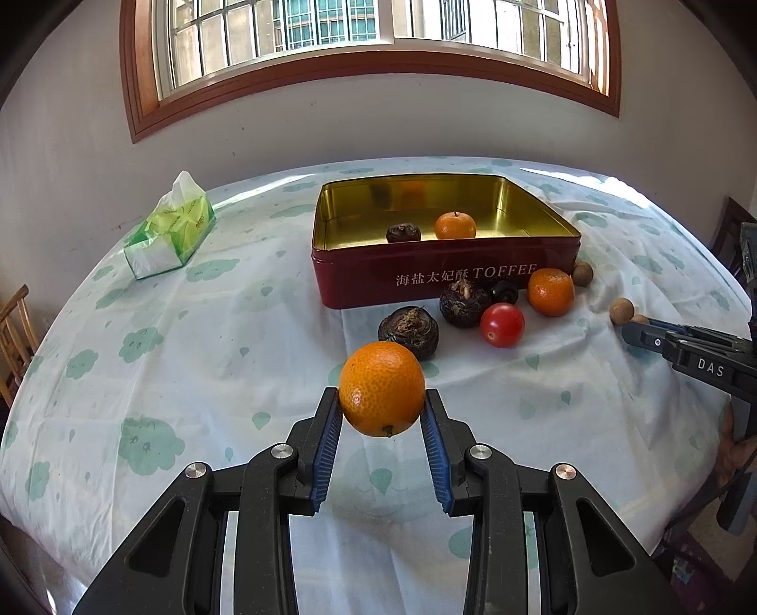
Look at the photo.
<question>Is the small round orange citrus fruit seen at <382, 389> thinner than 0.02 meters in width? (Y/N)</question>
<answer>N</answer>
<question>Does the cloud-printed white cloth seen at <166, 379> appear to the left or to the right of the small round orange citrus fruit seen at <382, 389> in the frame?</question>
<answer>left</answer>
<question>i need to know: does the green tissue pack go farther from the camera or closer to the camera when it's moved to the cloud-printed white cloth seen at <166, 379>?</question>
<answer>closer</answer>
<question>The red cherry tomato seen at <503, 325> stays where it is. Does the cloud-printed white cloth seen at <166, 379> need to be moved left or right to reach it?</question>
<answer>right</answer>
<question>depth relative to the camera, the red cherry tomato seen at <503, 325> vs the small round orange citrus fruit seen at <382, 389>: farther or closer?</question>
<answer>farther</answer>
